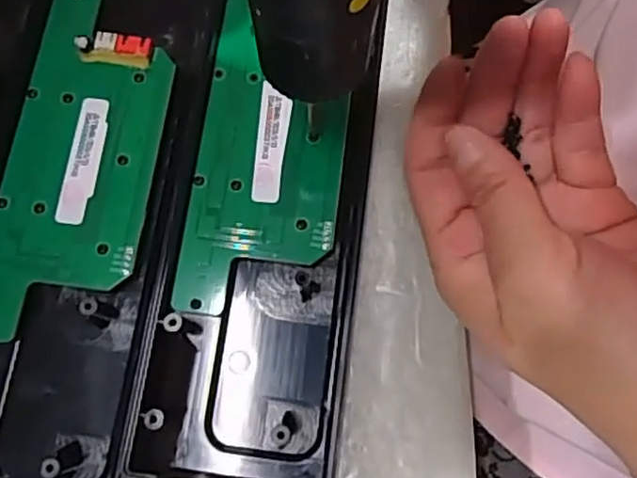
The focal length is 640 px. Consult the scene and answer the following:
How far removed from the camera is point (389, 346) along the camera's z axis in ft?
0.781

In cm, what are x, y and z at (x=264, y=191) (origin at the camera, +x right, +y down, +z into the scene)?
(-2.0, -1.8, 23.9)

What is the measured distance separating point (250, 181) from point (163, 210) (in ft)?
0.113

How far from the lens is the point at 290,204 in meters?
0.238

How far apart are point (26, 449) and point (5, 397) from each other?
0.064ft

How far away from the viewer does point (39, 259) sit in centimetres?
23.2

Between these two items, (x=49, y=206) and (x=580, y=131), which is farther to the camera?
(x=49, y=206)

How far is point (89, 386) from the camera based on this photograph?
9.13 inches

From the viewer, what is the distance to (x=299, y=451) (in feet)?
0.745

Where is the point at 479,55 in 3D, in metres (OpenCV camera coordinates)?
(0.051, -0.058, 0.198)

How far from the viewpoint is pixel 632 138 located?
23.8 centimetres

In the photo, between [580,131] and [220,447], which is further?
[220,447]

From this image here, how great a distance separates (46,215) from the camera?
23.6 cm

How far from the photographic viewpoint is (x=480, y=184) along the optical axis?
200 mm

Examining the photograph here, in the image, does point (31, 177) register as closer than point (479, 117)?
No

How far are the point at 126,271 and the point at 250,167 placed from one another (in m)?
0.058

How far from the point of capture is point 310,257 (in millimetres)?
235

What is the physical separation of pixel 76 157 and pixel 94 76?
34 millimetres

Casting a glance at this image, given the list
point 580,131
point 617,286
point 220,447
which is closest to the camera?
point 617,286

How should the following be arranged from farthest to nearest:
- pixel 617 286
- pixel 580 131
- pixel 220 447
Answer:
pixel 220 447 > pixel 580 131 > pixel 617 286

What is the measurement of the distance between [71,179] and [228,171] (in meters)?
0.058

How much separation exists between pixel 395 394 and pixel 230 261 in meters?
0.076

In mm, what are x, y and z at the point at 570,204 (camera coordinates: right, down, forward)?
(83, -12, 212)
